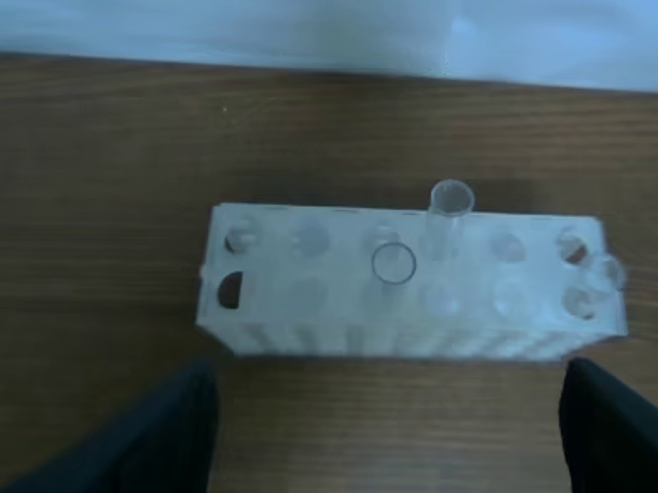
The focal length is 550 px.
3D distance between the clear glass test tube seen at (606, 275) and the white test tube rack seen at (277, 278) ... 14.7 cm
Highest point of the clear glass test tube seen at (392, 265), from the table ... 9.1 cm
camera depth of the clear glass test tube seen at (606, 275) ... 24.9 cm
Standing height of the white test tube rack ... 9.5 cm
